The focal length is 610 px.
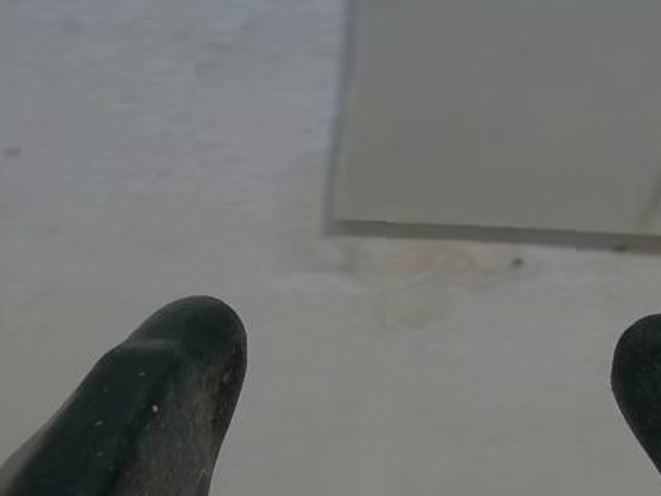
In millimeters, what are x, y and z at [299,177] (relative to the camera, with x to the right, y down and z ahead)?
(-12, -29, 258)

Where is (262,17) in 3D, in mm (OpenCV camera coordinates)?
(-24, -85, 232)

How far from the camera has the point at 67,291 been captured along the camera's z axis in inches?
10.73

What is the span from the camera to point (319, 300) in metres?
0.283

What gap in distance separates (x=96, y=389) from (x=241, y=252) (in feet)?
0.656

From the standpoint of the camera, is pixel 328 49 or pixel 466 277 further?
pixel 466 277

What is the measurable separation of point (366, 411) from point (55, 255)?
0.164 m

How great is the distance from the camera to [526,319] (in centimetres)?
29.6

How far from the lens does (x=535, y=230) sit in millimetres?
274

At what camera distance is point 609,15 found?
23.5 cm

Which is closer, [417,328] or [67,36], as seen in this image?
[67,36]

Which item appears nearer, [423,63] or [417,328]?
[423,63]

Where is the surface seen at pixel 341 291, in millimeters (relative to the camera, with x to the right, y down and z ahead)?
(6, 20, 282)

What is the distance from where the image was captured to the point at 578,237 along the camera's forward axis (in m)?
0.277

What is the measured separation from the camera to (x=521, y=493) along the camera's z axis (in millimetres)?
348

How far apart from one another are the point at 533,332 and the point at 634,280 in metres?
0.057

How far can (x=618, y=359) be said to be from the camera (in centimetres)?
9.6

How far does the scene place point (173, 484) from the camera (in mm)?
74

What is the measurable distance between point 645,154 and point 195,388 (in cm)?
24.7

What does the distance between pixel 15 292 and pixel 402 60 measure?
19.0cm

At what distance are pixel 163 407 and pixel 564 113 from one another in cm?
22.8
